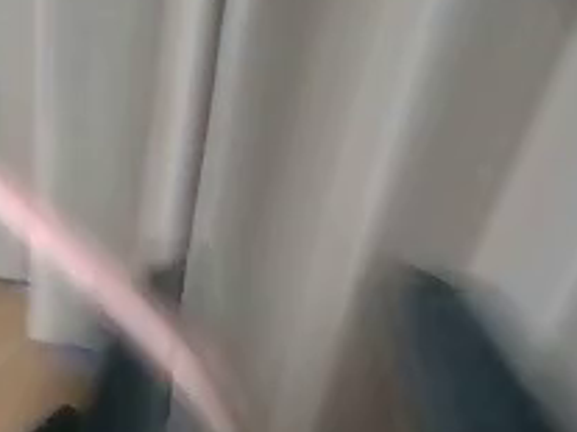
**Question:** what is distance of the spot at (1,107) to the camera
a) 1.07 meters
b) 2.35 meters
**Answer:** a

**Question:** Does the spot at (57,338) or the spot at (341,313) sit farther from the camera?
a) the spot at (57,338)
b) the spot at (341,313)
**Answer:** a

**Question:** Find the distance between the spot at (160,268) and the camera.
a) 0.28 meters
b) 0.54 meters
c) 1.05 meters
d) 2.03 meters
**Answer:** c

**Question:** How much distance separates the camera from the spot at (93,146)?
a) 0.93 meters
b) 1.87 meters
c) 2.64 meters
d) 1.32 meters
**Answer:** a

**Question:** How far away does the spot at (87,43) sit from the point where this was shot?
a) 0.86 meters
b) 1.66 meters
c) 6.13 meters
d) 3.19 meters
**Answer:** a

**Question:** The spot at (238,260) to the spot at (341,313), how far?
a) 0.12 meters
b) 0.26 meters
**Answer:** a

